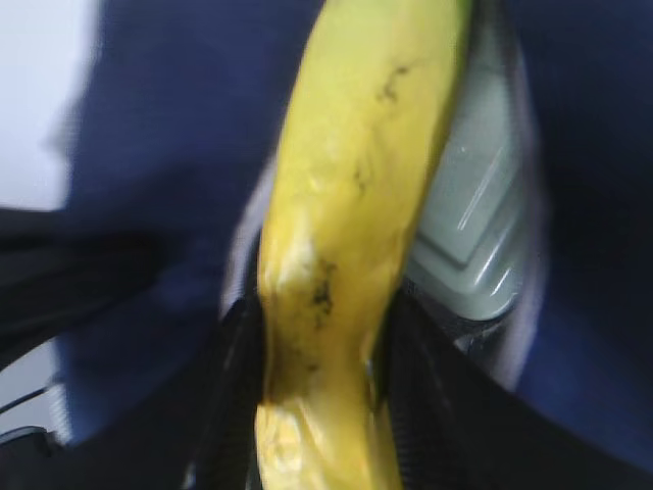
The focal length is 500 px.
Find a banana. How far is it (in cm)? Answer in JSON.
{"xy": [365, 130], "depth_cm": 10.5}
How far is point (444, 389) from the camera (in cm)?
7.9
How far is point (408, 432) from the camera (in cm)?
8.6
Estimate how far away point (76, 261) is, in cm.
15.1
